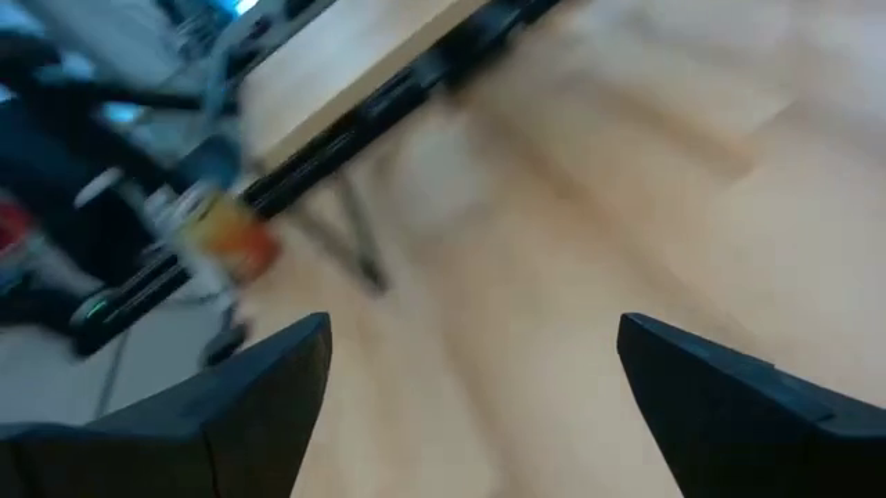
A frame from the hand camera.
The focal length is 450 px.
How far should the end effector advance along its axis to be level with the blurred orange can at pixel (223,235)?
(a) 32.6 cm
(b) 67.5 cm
a
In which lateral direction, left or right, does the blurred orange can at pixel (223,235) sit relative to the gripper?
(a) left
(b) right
a
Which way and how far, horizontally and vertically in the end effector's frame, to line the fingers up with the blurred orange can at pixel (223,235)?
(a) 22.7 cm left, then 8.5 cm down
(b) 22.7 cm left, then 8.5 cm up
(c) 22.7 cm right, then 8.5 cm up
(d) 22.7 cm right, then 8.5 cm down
a
